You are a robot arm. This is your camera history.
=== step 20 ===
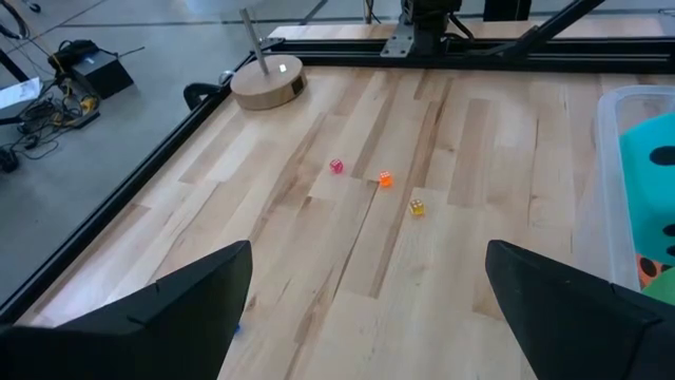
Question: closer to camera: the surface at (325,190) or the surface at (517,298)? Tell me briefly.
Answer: Pretty sure it's the surface at (517,298).

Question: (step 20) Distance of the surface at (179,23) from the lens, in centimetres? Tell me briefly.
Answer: The depth is 375.5 cm.

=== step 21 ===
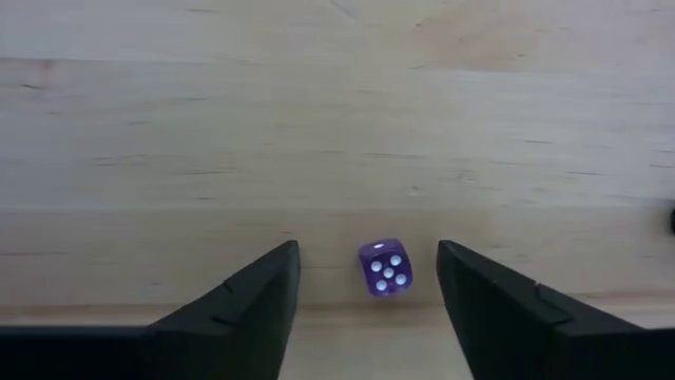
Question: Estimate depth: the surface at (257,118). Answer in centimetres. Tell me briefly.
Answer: 10.6 cm or so.

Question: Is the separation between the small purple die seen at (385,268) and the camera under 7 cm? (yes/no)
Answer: no

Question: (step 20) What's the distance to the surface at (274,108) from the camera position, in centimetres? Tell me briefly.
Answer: Roughly 61.2 cm from the viewpoint.

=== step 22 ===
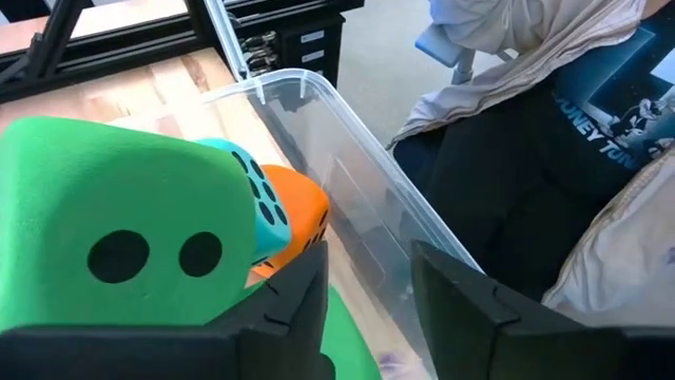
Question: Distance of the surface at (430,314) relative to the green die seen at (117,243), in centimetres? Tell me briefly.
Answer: About 9.4 cm apart.

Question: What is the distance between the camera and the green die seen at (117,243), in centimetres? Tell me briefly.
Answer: It's 10.3 cm away.

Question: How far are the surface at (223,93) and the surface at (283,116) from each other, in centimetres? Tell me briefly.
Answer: ~5.7 cm

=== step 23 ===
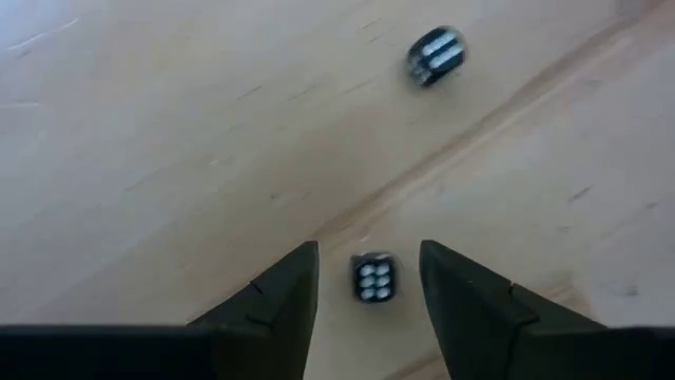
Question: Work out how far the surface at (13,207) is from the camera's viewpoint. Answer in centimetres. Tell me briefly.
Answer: I'd estimate 11.8 cm.

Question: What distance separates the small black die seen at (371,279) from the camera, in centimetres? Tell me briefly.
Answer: Depth: 11.0 cm.

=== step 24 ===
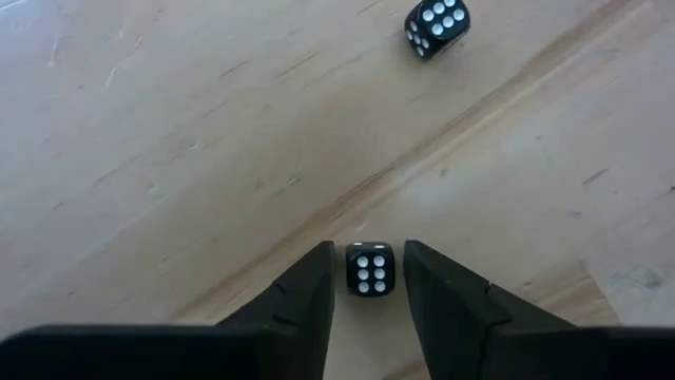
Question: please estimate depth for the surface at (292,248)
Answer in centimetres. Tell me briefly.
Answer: Maybe 10.8 cm.

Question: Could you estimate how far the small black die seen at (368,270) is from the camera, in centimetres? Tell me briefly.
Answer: Somewhere near 9.7 cm.

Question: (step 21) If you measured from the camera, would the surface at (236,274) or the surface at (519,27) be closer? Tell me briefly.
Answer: Closer: the surface at (236,274)

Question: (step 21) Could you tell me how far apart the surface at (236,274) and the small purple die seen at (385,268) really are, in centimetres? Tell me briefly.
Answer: 4.6 cm or so.

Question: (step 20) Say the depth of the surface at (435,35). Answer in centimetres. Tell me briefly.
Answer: I'd say 57.4 cm.

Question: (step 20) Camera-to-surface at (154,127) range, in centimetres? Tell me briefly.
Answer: Around 243.5 cm.

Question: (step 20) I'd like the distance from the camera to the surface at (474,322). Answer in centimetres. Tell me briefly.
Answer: Somewhere near 31.1 cm.

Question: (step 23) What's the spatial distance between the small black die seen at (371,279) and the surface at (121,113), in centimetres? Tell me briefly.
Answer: Somewhere around 10.2 cm.

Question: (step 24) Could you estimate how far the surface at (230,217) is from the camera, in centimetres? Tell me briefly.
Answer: Somewhere near 10.7 cm.

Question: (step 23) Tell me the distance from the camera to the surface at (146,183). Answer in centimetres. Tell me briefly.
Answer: The camera is 11.8 cm from the surface at (146,183).

